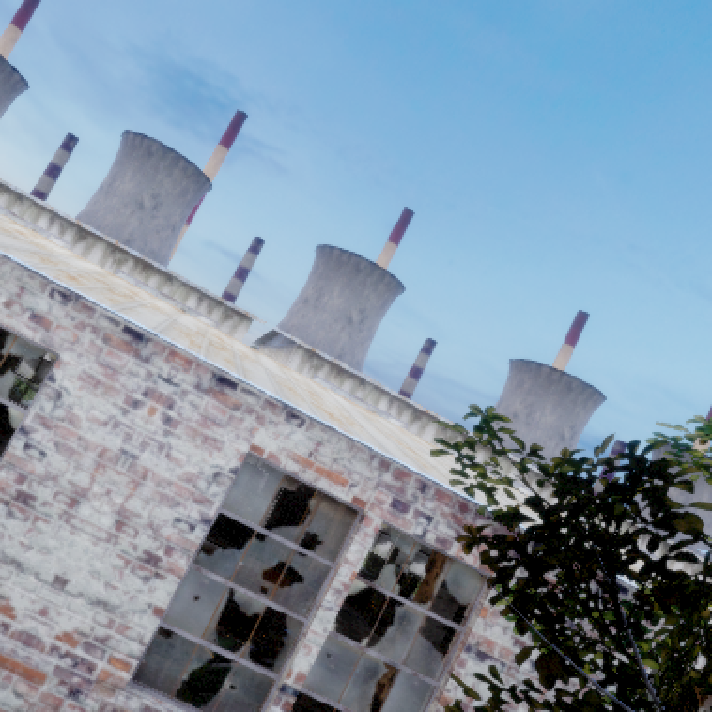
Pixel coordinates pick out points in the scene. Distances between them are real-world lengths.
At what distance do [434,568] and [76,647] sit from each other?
6806 mm

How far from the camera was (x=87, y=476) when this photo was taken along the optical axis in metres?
6.88

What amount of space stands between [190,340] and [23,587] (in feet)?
12.0

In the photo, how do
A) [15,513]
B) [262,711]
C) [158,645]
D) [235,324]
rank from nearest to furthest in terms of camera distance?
1. [15,513]
2. [262,711]
3. [158,645]
4. [235,324]

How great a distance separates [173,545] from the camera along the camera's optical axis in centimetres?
718

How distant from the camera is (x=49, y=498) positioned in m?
6.76

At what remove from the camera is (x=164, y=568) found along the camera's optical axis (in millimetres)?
7152

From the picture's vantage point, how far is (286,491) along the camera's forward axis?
65.5 ft

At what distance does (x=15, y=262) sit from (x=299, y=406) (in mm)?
3825

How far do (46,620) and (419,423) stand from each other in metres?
26.1

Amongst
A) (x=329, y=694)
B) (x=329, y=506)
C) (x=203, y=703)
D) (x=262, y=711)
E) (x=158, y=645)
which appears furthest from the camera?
(x=329, y=506)

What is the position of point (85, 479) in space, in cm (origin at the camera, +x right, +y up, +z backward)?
(-327, -149, -687)

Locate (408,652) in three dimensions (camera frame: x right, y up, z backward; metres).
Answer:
(0.84, -5.30, -11.28)

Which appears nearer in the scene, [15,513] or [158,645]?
[15,513]

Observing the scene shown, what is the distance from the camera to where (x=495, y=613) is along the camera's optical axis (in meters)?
8.37

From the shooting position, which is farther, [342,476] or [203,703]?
[203,703]

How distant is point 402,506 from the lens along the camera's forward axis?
26.2 ft

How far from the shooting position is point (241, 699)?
9.05 meters

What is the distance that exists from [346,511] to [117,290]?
1008cm

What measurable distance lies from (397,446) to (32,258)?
19.7 feet

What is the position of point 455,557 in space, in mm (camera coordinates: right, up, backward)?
(1217, -2595, -8206)

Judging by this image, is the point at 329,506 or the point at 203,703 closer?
the point at 203,703

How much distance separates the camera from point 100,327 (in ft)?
22.7
